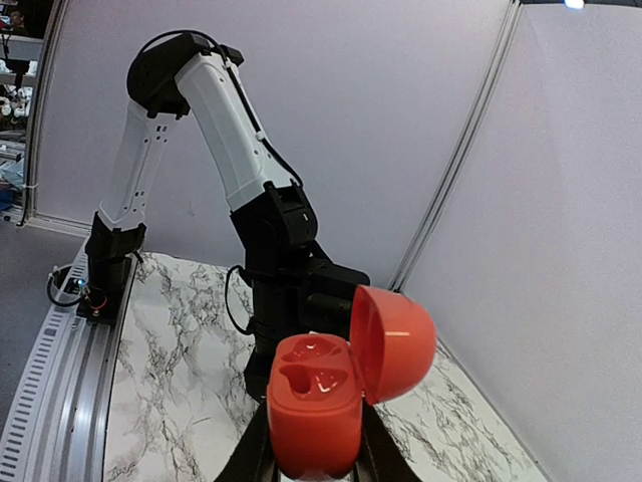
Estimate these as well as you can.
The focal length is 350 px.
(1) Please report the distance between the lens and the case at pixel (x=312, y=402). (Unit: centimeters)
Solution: Close to 6.3 cm.
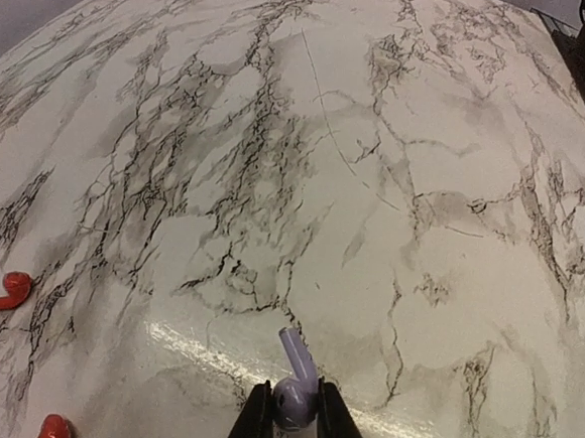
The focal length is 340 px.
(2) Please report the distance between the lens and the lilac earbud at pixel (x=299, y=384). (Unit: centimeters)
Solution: Close to 9.4 cm.
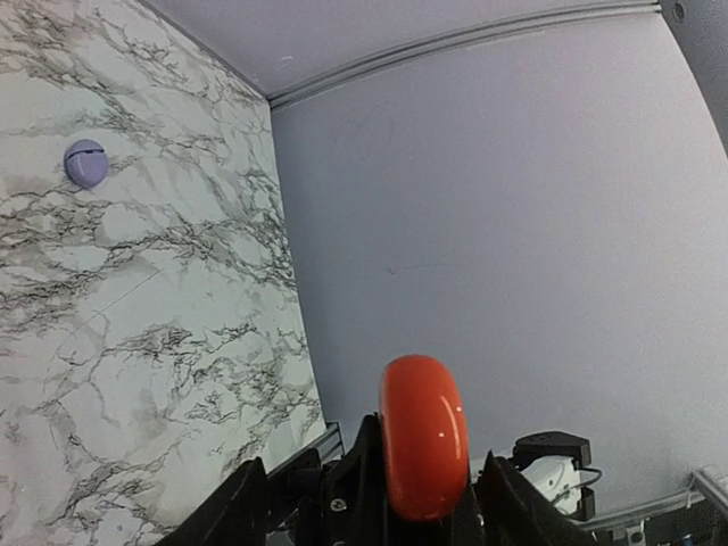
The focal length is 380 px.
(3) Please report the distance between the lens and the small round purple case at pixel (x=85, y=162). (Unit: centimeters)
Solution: Close to 29.7 cm.
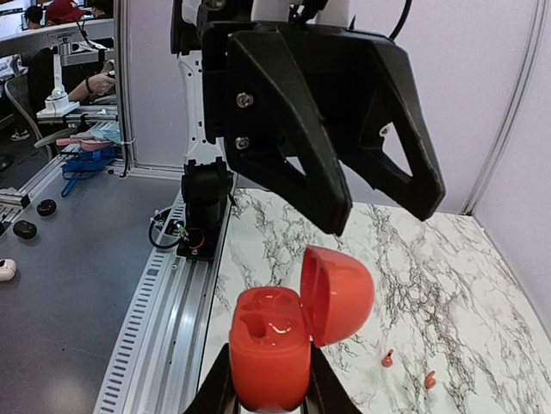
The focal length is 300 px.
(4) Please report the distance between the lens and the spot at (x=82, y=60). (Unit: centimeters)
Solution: Close to 64.4 cm.
